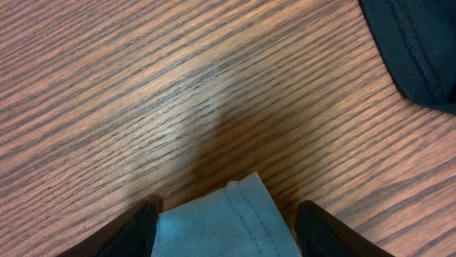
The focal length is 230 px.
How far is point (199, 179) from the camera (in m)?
0.10
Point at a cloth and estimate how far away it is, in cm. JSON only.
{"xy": [229, 224], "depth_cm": 9.8}
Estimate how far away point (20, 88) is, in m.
0.10
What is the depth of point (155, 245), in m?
0.10
